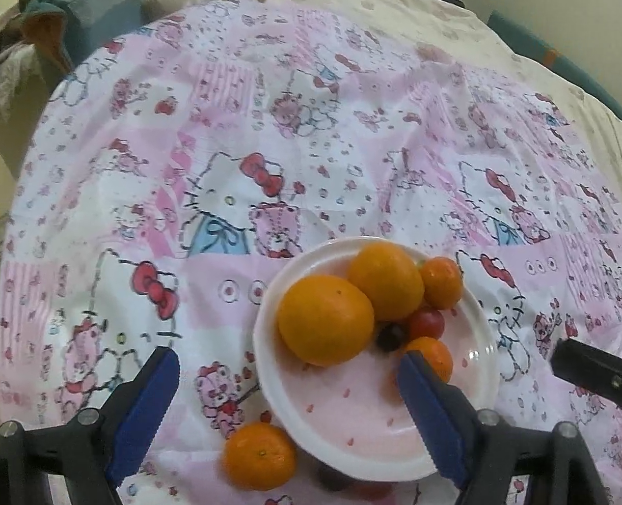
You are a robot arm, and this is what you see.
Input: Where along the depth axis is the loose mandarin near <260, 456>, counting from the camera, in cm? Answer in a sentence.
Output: I'd estimate 15.0 centimetres.
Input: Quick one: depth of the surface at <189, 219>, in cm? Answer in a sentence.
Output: It's about 25.4 centimetres away.
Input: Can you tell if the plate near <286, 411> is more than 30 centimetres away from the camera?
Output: no
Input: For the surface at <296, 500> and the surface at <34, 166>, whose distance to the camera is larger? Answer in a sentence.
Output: The surface at <34, 166> is farther.
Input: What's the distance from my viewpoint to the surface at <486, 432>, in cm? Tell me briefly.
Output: 6.2 centimetres, roughly.
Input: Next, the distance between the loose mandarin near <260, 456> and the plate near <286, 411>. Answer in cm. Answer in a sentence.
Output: I get 3.3 centimetres.
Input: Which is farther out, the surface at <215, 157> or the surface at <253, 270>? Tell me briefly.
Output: The surface at <215, 157>.
